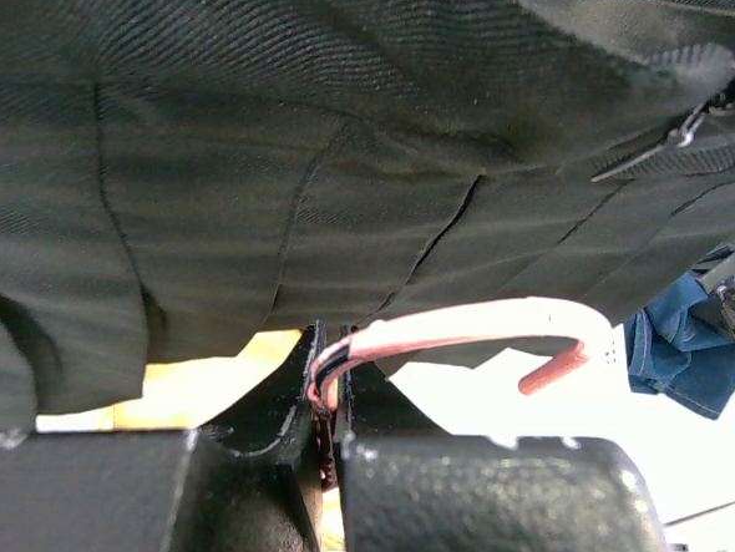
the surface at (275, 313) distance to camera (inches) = 8.4
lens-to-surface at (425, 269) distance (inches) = 7.5
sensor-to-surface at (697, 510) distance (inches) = 27.1
